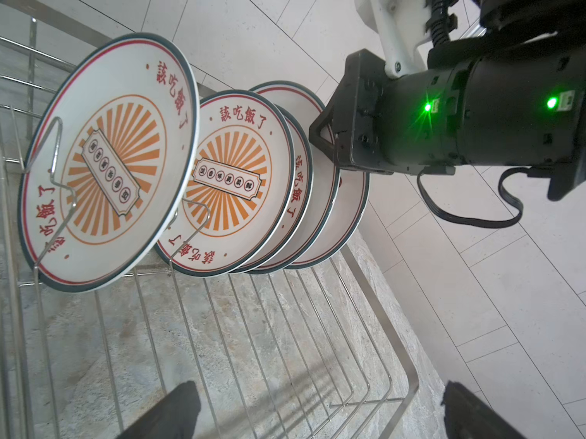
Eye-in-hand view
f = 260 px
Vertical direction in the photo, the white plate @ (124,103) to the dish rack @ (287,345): down.
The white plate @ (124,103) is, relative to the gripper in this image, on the left.
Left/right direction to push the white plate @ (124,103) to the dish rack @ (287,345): right.
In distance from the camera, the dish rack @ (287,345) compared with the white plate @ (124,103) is farther.
